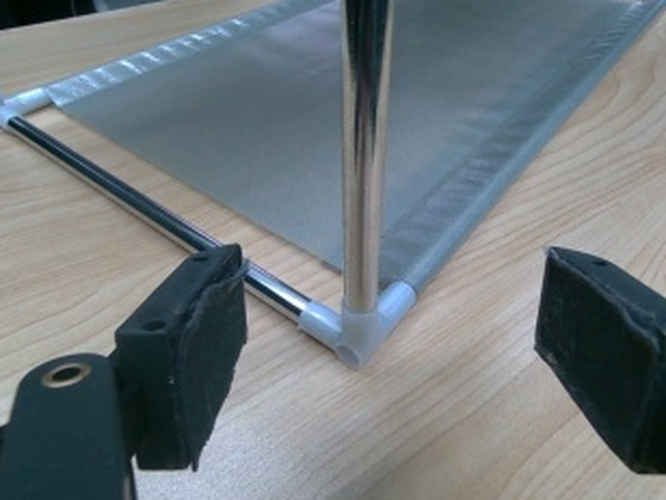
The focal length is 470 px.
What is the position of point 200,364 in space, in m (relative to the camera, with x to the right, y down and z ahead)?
(-0.021, 0.019, 0.077)

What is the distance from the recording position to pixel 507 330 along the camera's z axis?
168mm

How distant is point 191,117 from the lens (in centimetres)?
28.1

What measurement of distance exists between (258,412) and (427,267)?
85 mm

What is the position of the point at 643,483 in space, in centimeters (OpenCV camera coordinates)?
(8.8, 6.6, 12.9)

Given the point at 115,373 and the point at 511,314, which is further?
the point at 511,314

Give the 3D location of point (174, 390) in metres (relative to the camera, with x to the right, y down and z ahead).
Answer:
(-0.023, 0.021, 0.069)

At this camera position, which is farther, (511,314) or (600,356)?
(511,314)

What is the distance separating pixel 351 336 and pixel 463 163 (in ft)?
0.437

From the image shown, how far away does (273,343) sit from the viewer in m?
0.166

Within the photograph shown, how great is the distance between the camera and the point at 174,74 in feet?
1.067

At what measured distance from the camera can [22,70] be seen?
0.332m

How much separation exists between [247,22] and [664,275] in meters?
0.353

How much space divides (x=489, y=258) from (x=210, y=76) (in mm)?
229

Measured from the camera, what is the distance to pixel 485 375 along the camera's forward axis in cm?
15.5

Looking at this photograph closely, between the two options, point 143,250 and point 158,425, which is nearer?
point 158,425

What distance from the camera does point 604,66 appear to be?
1.064 ft

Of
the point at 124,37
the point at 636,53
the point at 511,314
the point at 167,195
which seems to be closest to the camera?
the point at 511,314

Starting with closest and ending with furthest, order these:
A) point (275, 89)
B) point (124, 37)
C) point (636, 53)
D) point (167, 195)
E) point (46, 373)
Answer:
point (46, 373) → point (167, 195) → point (275, 89) → point (636, 53) → point (124, 37)

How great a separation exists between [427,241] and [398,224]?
0.053 ft

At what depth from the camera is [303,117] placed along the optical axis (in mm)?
279

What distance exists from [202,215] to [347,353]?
0.102m

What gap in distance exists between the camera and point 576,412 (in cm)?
14.5
